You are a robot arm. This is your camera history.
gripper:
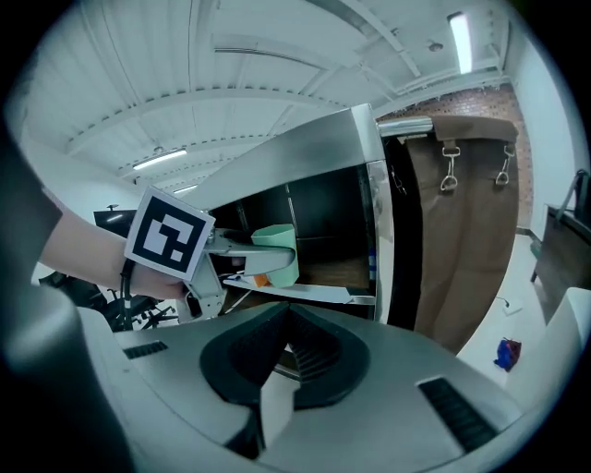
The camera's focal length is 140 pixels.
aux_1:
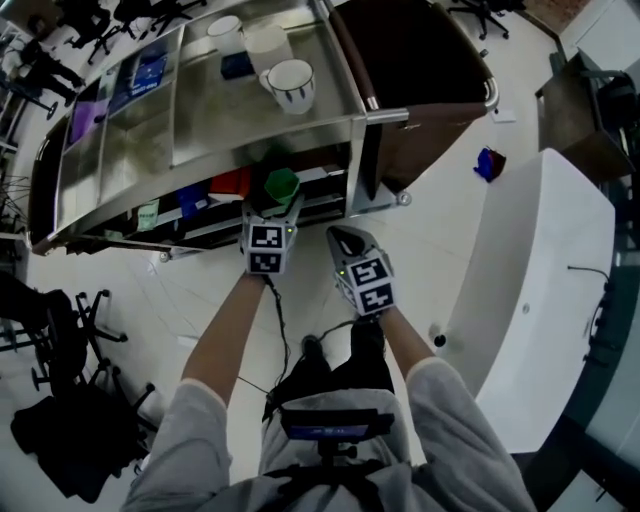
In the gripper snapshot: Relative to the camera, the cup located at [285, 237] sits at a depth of 0.192 m.
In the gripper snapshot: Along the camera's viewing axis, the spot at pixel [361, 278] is 0.293 m out.
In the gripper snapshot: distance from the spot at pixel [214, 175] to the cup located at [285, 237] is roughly 0.223 m
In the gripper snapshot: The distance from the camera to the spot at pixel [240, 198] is 0.255 m.
